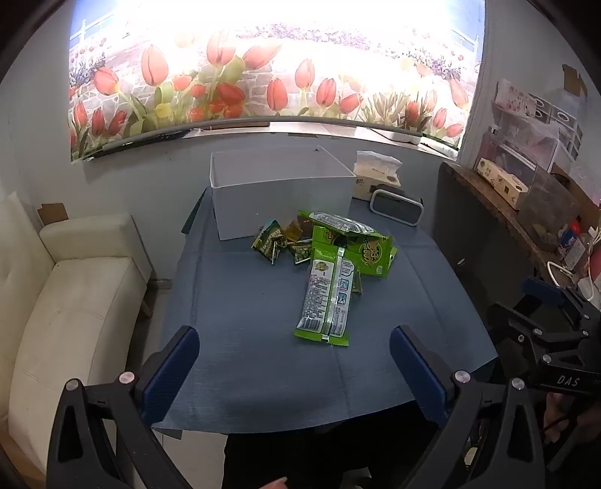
(1) Compare the depth of the spot at pixel x=351, y=385 and the spot at pixel x=184, y=291. Which is farther?
Solution: spot at pixel x=184, y=291
(2) how far away is the spot at pixel x=237, y=100 from the camera in this shot
Measure in cm.
Solution: 52.0
(3) distance camera the spot at pixel x=184, y=324
Measure in cm.
Solution: 31.5
